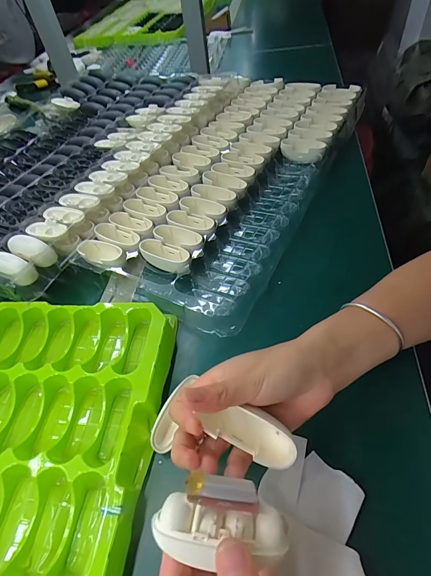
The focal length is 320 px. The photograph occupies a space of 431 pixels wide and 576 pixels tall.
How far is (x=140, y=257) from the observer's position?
1.312 ft

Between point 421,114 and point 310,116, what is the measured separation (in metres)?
1.07

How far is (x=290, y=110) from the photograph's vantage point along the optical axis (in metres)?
0.59

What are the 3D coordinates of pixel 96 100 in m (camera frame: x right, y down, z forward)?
(-0.253, -0.396, 0.693)

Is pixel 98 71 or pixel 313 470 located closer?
pixel 313 470

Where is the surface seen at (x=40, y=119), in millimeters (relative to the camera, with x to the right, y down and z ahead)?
(-378, -363, 706)

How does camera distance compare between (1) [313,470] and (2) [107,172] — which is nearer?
(1) [313,470]

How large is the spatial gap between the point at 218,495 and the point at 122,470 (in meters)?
0.12

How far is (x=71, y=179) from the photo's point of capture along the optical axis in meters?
0.50

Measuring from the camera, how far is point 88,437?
284 millimetres

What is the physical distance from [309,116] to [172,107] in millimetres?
249

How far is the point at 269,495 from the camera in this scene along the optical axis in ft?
0.76

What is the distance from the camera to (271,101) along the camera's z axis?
2.019 feet

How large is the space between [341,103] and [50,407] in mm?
649

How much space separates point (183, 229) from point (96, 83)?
0.56 meters

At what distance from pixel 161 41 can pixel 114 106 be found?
20.74 inches

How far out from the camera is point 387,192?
1338mm

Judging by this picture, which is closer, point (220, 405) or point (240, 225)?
point (220, 405)

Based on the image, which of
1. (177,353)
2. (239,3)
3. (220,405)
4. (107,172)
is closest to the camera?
(220,405)

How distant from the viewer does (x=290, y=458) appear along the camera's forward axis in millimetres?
197

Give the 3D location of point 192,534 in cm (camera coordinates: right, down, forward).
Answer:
(-1.1, 11.6, 14.9)

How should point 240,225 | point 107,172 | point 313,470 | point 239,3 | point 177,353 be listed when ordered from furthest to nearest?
point 239,3 > point 107,172 > point 240,225 > point 177,353 > point 313,470

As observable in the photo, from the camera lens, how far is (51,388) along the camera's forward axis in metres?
0.30
